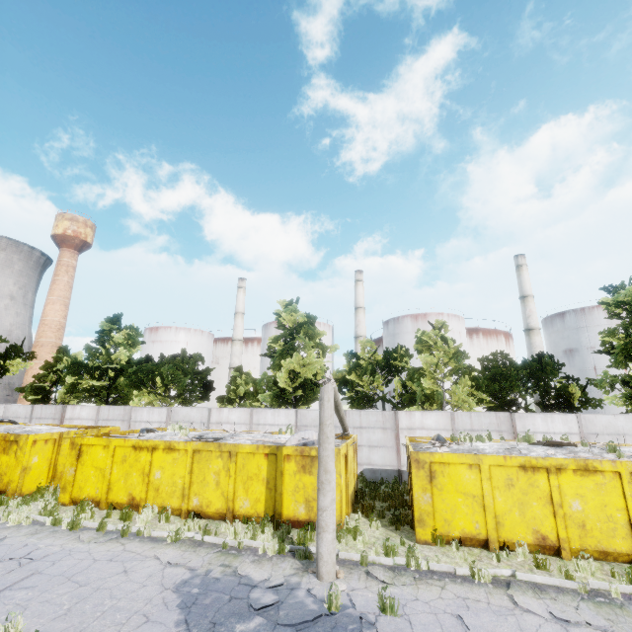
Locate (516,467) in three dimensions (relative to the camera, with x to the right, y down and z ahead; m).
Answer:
(6.14, 4.63, 9.66)

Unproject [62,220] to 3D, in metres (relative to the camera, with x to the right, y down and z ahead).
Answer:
(-53.96, -20.30, 67.31)

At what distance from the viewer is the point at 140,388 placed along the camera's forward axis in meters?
24.5

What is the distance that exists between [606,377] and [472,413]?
10538 mm

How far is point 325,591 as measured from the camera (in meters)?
6.73

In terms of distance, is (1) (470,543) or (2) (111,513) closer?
(1) (470,543)

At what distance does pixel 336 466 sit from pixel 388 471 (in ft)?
25.0

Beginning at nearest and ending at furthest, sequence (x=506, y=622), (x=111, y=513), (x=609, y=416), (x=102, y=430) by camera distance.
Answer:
1. (x=506, y=622)
2. (x=111, y=513)
3. (x=609, y=416)
4. (x=102, y=430)

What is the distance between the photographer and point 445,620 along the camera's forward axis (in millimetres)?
6324

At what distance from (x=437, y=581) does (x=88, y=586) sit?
326 inches

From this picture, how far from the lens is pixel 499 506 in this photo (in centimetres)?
952

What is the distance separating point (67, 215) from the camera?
222 ft

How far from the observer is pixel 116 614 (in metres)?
6.39

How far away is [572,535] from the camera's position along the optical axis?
8.95 m

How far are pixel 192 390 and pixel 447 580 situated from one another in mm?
21446

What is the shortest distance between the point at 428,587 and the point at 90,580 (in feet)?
26.5

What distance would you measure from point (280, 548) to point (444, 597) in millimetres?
4358

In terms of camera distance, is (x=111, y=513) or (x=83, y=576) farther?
(x=111, y=513)

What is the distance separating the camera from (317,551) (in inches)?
311

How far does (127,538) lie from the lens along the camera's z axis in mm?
9883

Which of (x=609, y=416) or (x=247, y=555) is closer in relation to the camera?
(x=247, y=555)

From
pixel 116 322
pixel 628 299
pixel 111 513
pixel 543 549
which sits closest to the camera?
pixel 543 549

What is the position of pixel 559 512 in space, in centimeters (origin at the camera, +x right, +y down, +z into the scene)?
(702, 565, 911)
